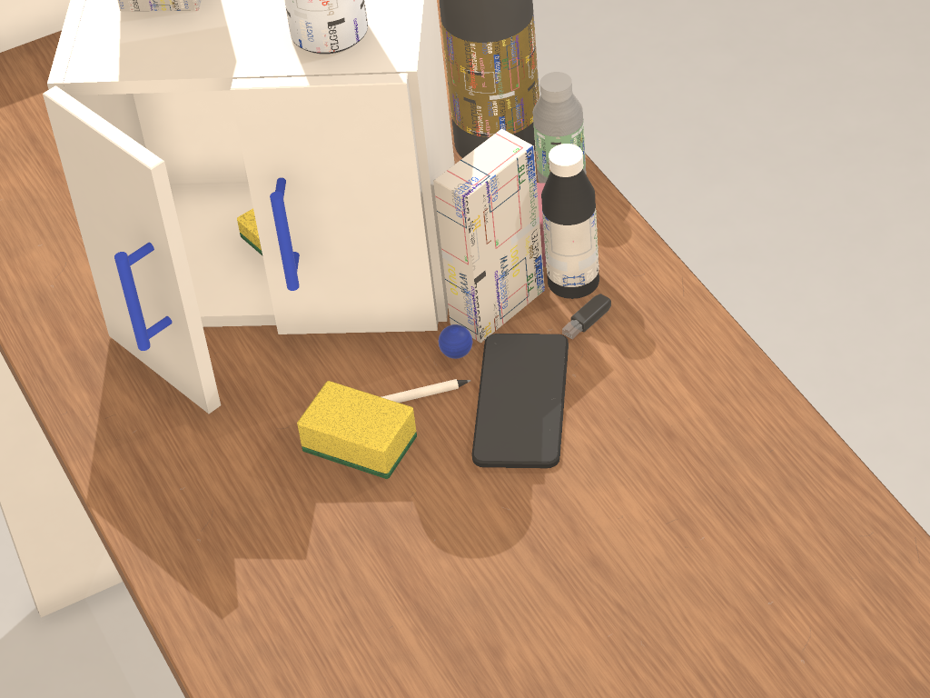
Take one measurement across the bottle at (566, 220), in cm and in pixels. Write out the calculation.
Physical span ≈ 4.7 cm
Endpoints: (543, 222), (596, 219)
Span in the image = √((596 - 543)² + (222 - 219)²) = 53 px
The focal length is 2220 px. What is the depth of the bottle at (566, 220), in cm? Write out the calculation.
Distance = focal length · physical span / span in the image = 2220 · 4.7 / 53 = 196.9 cm
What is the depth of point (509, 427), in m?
1.931
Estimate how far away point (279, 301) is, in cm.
201.1
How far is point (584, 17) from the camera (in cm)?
378.3
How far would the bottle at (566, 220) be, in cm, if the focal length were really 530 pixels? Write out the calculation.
Distance = focal length · physical span / span in the image = 530 · 4.7 / 53 = 47.0 cm
